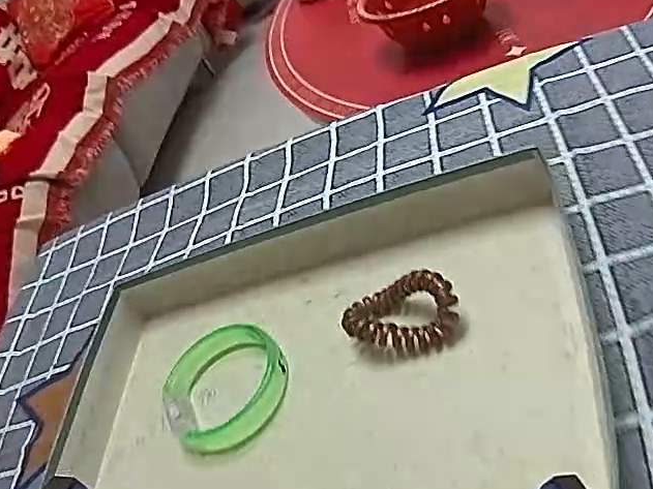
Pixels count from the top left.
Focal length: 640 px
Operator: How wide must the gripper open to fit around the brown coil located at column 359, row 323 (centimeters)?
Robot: Somewhere near 5.0 centimeters.
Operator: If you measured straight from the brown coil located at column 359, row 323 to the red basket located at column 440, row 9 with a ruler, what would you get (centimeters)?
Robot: My estimate is 52.3 centimeters.
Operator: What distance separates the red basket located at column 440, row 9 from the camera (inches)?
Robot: It's roughly 26.4 inches from the lens.
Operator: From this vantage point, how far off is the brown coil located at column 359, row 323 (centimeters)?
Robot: Roughly 31.7 centimeters.
